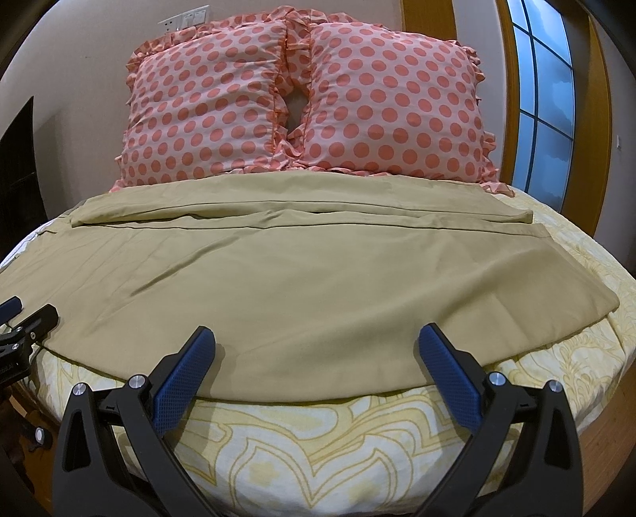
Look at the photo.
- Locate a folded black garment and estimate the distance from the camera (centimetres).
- not in frame
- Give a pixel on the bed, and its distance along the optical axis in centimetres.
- (x=318, y=446), 6.8cm
